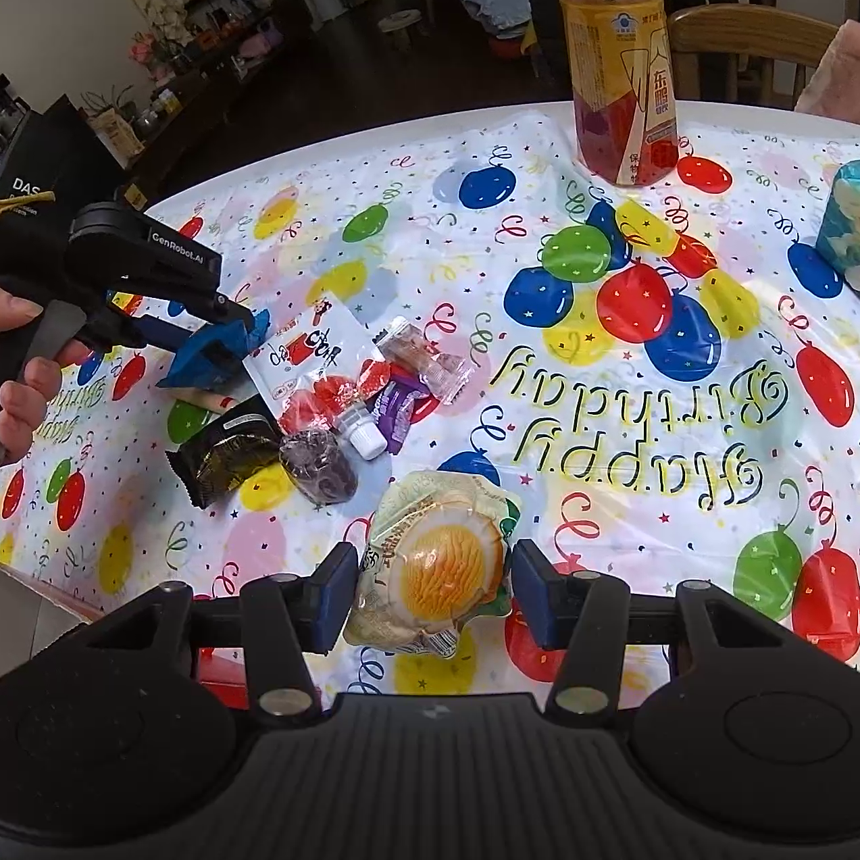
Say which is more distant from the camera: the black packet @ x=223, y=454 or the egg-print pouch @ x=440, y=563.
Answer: The black packet sits farther back.
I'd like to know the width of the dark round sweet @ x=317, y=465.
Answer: It's about 2.9cm across.
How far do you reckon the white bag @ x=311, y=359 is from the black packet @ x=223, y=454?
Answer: roughly 7.3cm
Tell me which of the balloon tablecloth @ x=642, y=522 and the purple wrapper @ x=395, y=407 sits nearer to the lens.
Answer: Closer: the balloon tablecloth
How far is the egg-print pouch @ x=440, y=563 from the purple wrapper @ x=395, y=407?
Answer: Looks like 14.8cm.
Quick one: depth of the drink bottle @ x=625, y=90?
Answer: I'd estimate 23.8cm.
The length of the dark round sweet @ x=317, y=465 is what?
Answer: 4.2cm.
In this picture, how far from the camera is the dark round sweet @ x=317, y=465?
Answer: The dark round sweet @ x=317, y=465 sits about 24.2cm away.
